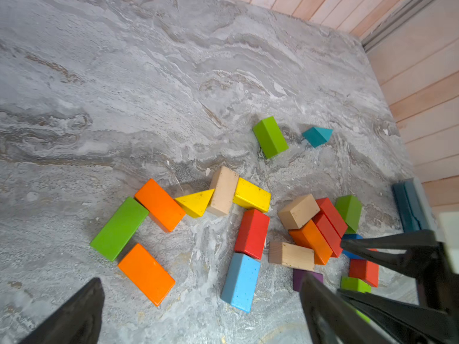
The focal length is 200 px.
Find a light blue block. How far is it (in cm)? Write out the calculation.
Pixel: (237, 295)
Opposite edges: (226, 277), (255, 286)
Span in the image = √((255 − 226)² + (286 − 277)²) = 30 px
Real span ≈ 3.7 cm
Depth = focal length × real span ÷ span in the image = 200 × 3.7 ÷ 30 = 24.7 cm
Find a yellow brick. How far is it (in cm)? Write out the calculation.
Pixel: (251, 198)
Opposite edges: (235, 189), (269, 206)
Span in the image = √((269 − 235)² + (206 − 189)²) = 38 px
Real span ≈ 5.7 cm
Depth = focal length × real span ÷ span in the image = 200 × 5.7 ÷ 38 = 30.0 cm
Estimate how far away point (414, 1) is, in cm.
54.1
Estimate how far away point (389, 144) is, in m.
0.511
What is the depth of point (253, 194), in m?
0.285
